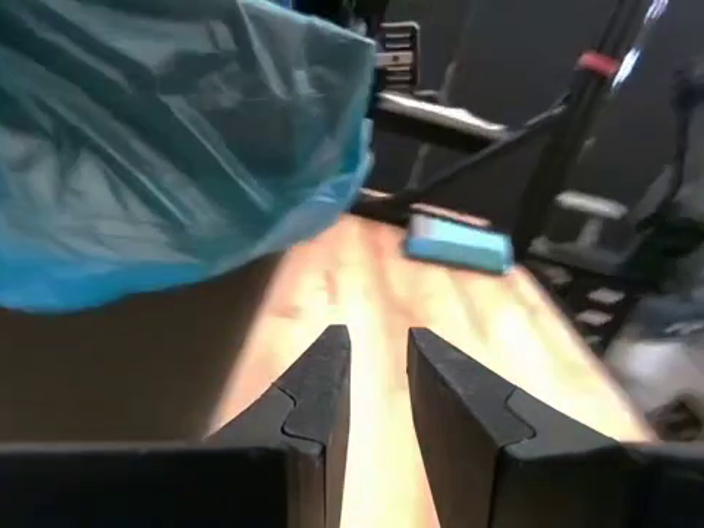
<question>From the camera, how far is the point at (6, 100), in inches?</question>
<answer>5.5</answer>
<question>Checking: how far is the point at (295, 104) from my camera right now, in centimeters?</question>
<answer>18.0</answer>
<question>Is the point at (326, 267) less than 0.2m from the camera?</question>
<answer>No.</answer>
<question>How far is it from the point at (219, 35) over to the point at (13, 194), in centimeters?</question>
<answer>8.3</answer>
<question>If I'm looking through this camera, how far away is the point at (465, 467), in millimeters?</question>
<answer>72</answer>
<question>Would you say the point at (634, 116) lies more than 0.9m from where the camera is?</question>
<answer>Yes.</answer>
